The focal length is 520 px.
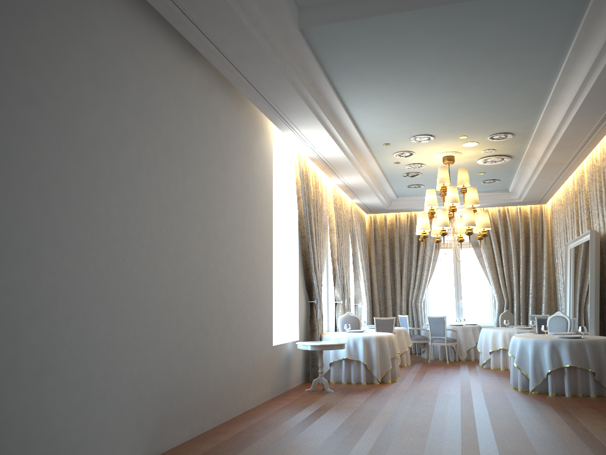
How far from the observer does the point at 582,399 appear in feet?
24.9

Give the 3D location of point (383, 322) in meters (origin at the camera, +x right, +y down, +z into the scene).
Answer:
(1.72, 2.03, 11.20)

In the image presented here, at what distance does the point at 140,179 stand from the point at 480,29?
3.92 m

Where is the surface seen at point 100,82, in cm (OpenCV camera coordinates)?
(-167, -120, 434)

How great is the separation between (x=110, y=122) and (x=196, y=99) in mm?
1690

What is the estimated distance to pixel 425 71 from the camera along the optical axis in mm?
6719

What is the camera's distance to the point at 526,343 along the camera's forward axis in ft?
27.4

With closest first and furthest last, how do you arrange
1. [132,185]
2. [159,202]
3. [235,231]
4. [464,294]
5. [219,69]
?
[132,185], [159,202], [219,69], [235,231], [464,294]

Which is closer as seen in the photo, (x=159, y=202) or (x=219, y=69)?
(x=159, y=202)

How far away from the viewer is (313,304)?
32.3 ft

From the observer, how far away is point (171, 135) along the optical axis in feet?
17.7

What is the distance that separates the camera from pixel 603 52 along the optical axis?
19.1 ft

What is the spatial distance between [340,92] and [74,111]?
419cm

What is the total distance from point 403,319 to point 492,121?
6508 millimetres

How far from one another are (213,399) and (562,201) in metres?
10.4

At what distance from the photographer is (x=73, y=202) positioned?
3.96m

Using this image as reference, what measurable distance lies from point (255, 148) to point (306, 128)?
91cm

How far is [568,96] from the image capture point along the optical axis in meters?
7.32

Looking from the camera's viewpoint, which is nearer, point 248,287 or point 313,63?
point 313,63

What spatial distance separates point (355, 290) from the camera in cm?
1426

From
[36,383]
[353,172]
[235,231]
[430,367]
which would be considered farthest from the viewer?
[430,367]

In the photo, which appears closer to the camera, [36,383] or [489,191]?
[36,383]

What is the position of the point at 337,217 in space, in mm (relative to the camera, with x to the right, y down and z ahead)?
(799, -225, 12105)
